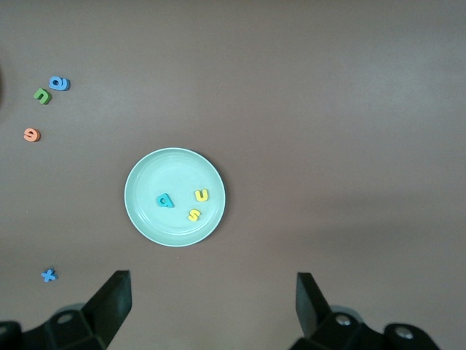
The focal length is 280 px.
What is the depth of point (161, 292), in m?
0.607
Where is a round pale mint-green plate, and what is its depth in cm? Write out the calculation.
Pixel: (177, 173)
Opposite edges: (139, 161), (211, 233)
Size in pixels = √((211 − 139)² + (233 − 161)²) = 102 px
Real size ≈ 19.8 cm
Depth = focal length × real size / size in pixels = 280 × 19.8 / 102 = 54.4 cm
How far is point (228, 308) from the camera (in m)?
0.610
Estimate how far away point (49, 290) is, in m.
0.609
